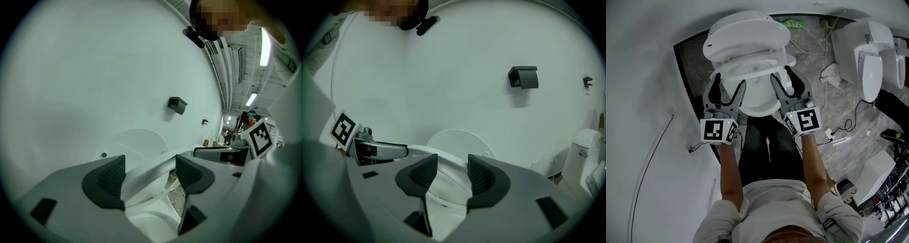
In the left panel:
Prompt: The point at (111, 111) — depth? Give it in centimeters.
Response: 42 cm.

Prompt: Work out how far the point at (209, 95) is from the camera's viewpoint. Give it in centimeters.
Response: Estimated at 131 cm.

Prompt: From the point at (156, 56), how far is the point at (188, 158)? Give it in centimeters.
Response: About 70 cm, straight-line.

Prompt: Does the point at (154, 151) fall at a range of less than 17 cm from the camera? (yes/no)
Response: No.

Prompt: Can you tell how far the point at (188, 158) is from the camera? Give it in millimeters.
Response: Roughly 70 mm from the viewpoint.

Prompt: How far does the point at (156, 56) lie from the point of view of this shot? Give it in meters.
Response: Approximately 0.48 m.

